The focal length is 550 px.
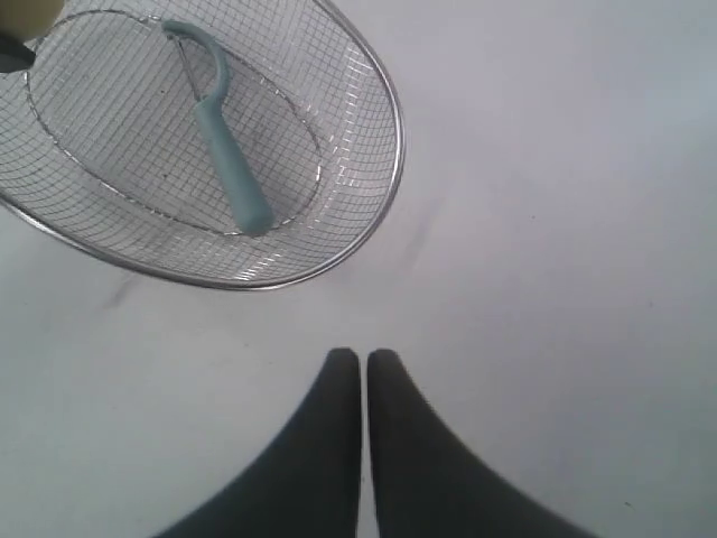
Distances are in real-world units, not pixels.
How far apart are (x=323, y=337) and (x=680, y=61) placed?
390 mm

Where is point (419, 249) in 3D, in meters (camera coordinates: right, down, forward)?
(0.046, 0.003, 0.408)

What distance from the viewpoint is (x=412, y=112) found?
1.401 feet

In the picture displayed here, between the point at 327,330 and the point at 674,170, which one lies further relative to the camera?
the point at 674,170

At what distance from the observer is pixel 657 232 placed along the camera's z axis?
44.7 cm

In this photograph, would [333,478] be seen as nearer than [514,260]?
Yes

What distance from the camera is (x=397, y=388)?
0.319ft

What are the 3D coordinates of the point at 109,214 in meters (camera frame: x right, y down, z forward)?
(-0.164, -0.020, 0.368)

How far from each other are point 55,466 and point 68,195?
0.555 feet

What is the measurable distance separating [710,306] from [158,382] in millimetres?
420

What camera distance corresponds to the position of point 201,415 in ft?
1.18

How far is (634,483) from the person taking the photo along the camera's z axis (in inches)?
15.92

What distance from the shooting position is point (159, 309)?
36.5 cm

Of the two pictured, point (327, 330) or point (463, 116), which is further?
point (463, 116)

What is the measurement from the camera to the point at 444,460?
76 mm

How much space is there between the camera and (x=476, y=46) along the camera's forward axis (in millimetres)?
448

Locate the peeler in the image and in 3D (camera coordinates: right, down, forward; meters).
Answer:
(222,147), at (-0.090, -0.065, 0.367)

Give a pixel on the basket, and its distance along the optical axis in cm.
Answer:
(381, 101), 35.7 cm

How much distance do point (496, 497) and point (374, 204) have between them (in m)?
0.28
